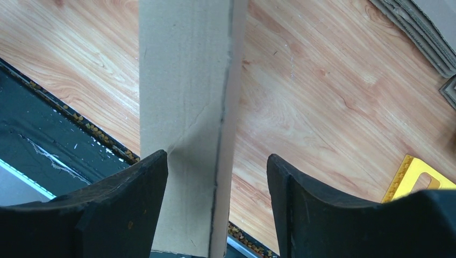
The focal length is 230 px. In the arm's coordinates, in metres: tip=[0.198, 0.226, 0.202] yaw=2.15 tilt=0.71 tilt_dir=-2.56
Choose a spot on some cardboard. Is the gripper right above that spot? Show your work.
Cardboard: pixel (190, 29)
Going straight down, the gripper lands at: (216, 154)
Error right in the image ≈ -0.014 m
Error up in the image ≈ 0.077 m
Image right, in the arm's axes = (cos(yaw), sin(yaw)) = (cos(2.15), sin(2.15)) = (-0.547, 0.837)
Image up, in the arm's axes = (-sin(yaw), cos(yaw)) = (-0.837, -0.547)
Move = error right × image right + error up × image up = -0.014 × (-0.547, 0.837) + 0.077 × (-0.837, -0.547) = (-0.057, -0.054) m
New position = tip + move = (0.198, 0.226) + (-0.057, -0.054) = (0.141, 0.172) m
Distance to move = √((-0.057)² + (-0.054)²) = 0.079 m
Lined up (within 0.02 m)? 0.079 ≥ 0.02, so no
